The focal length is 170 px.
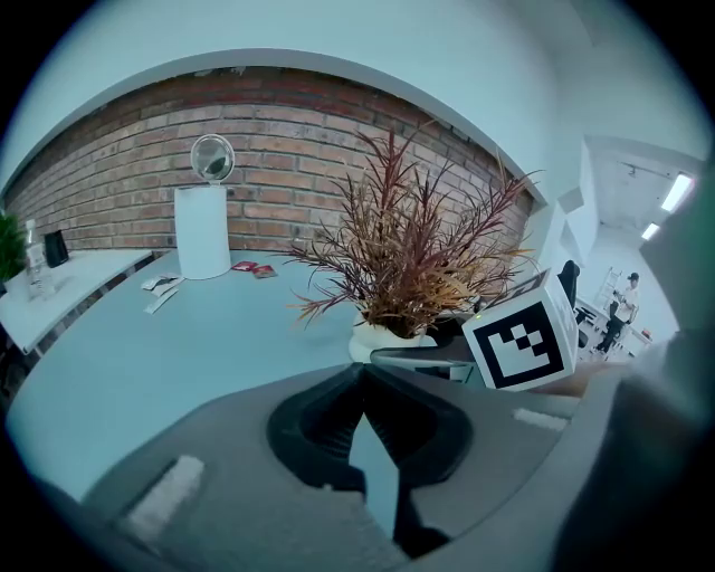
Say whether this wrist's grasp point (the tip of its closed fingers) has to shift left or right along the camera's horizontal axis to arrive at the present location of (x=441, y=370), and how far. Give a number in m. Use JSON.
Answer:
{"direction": "right", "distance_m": 0.071}

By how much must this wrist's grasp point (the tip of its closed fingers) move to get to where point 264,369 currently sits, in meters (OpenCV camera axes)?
(-0.129, 0.057, 0.077)

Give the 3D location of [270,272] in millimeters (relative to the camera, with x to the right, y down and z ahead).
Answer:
(-238, -32, 427)

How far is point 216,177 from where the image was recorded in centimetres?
32.6

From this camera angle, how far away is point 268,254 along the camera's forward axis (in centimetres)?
54.8

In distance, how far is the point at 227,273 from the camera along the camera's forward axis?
1.230 ft

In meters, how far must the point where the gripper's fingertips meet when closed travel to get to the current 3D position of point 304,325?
0.197

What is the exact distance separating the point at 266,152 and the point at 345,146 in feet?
0.874

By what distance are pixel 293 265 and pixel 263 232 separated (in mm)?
189

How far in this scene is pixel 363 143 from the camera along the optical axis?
49.6 centimetres

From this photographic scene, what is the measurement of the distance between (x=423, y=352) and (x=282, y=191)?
23.95 inches

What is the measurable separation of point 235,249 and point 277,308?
41.3 cm

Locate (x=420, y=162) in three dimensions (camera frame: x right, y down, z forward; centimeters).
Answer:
(25.1, -49.3, 57.5)

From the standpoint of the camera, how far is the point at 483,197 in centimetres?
72.8

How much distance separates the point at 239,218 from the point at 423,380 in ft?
2.191

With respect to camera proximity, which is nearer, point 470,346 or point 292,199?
point 470,346

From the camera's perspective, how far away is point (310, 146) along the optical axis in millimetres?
458

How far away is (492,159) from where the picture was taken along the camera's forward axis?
636 millimetres

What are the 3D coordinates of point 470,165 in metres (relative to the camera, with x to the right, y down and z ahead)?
(0.544, -0.574, 0.630)

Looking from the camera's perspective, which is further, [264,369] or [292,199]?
[292,199]

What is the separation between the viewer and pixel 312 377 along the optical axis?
82mm

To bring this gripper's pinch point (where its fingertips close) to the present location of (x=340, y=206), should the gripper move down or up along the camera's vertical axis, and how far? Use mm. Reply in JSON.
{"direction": "up", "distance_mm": 336}

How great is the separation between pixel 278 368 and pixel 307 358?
0.137 ft

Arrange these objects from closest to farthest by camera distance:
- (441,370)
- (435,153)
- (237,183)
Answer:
1. (441,370)
2. (237,183)
3. (435,153)

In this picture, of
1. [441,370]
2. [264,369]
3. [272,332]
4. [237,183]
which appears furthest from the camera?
[237,183]

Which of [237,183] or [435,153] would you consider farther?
[435,153]

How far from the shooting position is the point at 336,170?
518 millimetres
